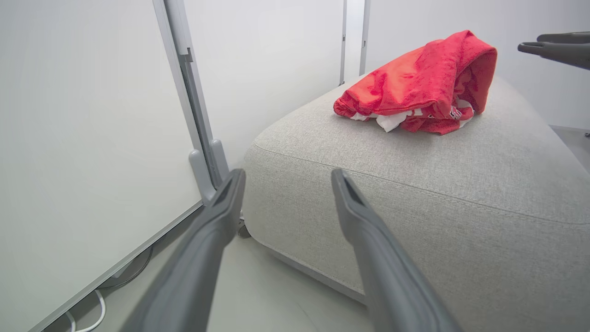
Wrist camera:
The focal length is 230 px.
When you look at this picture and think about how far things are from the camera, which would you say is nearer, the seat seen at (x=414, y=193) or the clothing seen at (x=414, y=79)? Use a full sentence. Of the seat seen at (x=414, y=193) and the clothing seen at (x=414, y=79), the shallower in depth is the seat.
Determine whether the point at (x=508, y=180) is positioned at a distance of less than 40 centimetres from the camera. Yep
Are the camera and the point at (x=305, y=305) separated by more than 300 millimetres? Yep
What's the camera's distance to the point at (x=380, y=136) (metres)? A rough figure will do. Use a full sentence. The point at (x=380, y=136) appears at a camera distance of 0.36 metres.
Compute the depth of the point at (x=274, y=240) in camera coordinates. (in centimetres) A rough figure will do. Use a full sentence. In camera coordinates, the point at (x=274, y=240) has a depth of 45 centimetres.
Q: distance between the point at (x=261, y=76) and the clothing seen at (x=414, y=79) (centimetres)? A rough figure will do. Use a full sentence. The distance separating the point at (x=261, y=76) and the clothing seen at (x=414, y=79) is roughly 60 centimetres.
